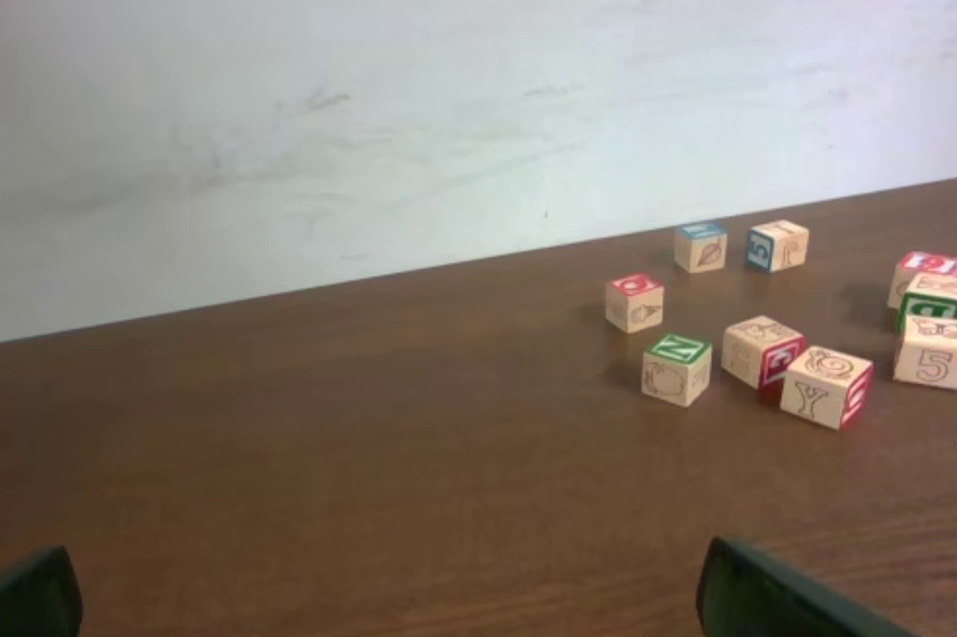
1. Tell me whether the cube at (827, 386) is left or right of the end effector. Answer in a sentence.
Aligning the TCP with the cube at (827, 386) requires a shift to the right.
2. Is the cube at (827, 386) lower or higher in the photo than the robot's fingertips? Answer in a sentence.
In the photo, the cube at (827, 386) appears higher than the robot's fingertips.
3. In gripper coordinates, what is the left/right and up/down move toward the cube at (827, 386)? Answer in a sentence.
In the gripper's frame, pointing the fingers straight at the cube at (827, 386) calls for a shift of 23.0 centimetres right and 9.1 centimetres down.
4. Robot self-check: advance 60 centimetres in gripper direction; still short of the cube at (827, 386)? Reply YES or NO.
NO
